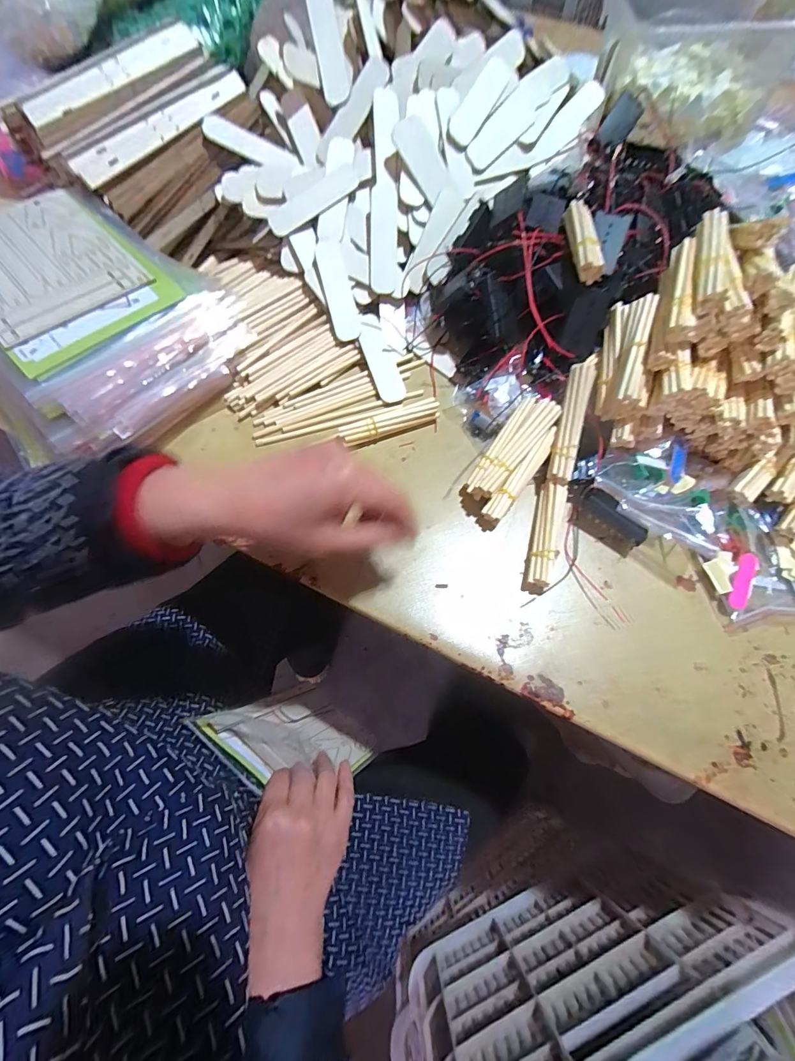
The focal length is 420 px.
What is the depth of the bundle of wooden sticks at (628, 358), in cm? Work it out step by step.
Opposite edges: (650, 294), (620, 421)
Physical span ~ 11.2 cm
Span in pixels = sqrt((650 - 620)**2 + (421 - 294)**2) = 130 px
Depth = focal length * physical span / span in pixels = 420 * 11.2 / 130 = 36.2 cm
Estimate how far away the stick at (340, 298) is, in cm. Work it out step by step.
Opposite edges: (322, 241), (351, 342)
Physical span ~ 11.3 cm
Span in pixels = sqrt((351 - 322)**2 + (342 - 241)**2) = 105 px
Depth = focal length * physical span / span in pixels = 420 * 11.3 / 105 = 45.2 cm
